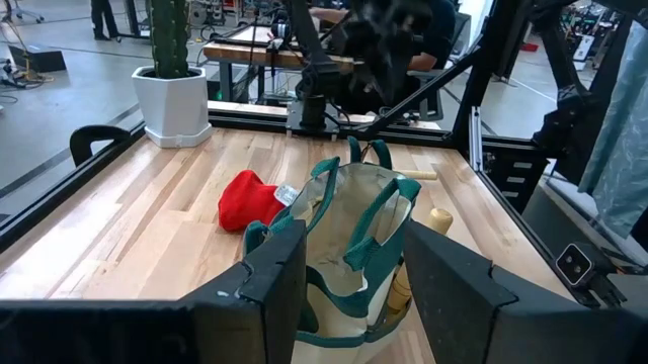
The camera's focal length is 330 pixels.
### quick one: does the stiff wooden tool handle seen at (439, 218) move right or left to get to the bag seen at (338, 320)?
left

### To be placed on the bag seen at (338, 320), does the stiff wooden tool handle seen at (439, 218) have to go down or up in the frame?
down

